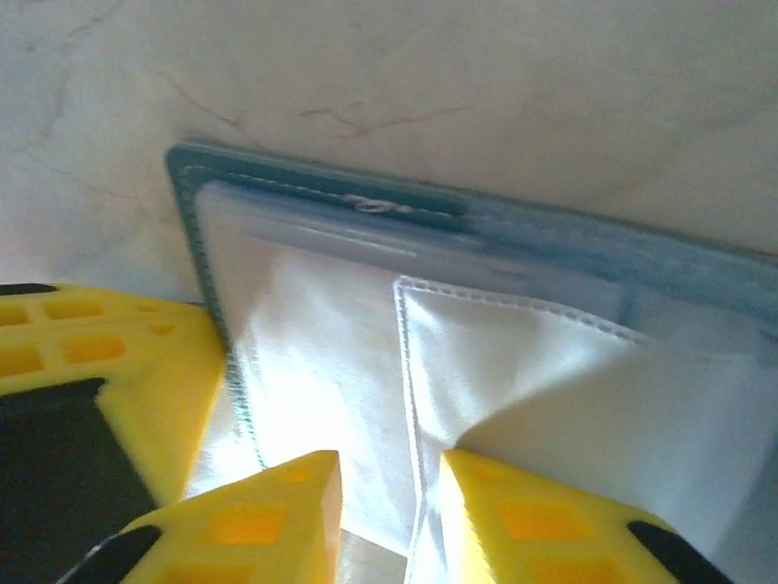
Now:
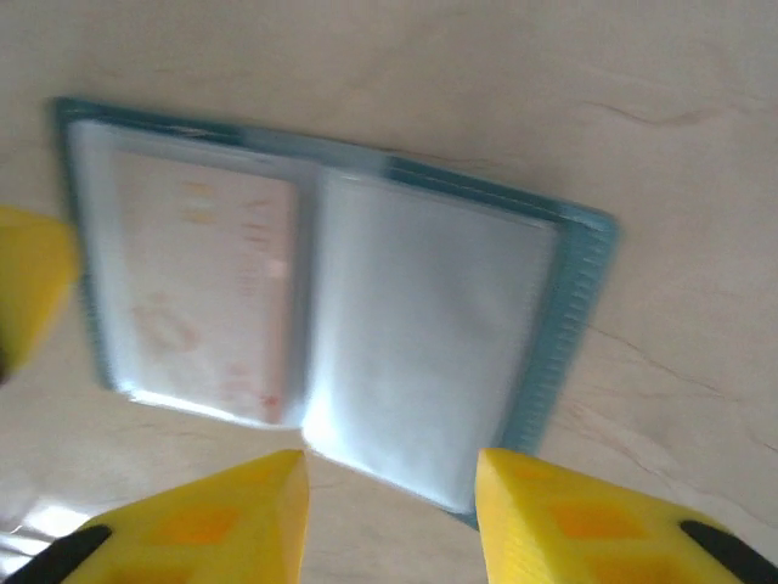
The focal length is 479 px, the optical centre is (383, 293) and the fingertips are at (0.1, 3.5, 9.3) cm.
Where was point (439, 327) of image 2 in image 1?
out of view
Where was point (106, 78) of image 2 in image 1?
[222, 127]
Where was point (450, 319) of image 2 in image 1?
out of view
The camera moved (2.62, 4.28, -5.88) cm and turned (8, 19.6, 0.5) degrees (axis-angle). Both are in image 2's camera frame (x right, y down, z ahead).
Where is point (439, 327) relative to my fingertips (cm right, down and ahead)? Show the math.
Match in image 1: out of view, so can't triangulate
Depth ≈ 12.8 cm
Right of the camera = (x − centre x) × depth / focal length = (439 − 383) × 12.8 / 479 = 1.5 cm
Down from the camera = (y − centre y) × depth / focal length = (327 − 293) × 12.8 / 479 = 0.9 cm
Offset = (right, down, depth) − fingertips = (1.5, 0.9, 12.8) − (0.1, 3.5, 9.3) = (1.4, -2.6, 3.5) cm
Between the fingers? no
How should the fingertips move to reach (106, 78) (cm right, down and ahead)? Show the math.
Match in image 1: (222, 127)
Lens distortion: small
Without the rotation = (222, 127) rotated by (-8, -19.6, -0.5) degrees = (17, 177)
Shift in y = 177 − 78 = 99 px
Pixels from centre = 177 − 293 = -116 px
Depth = (focal length × move down − pixels from centre × move ahead) / shift = (479 × 4.28 − (-116) × (-5.88)) / 99 = (2050.12 − 682.08) / 99 = 1368.04 / 99 = 13.8 cm
Right of the camera ≈ -8.1 cm
Down from the camera ≈ -6.3 cm
Offset = (right, down, depth) − fingertips = (-8.1, -6.3, 13.8) − (0.1, 3.5, 9.3) = (-8.2, -9.8, 4.5) cm
Between the fingers? no
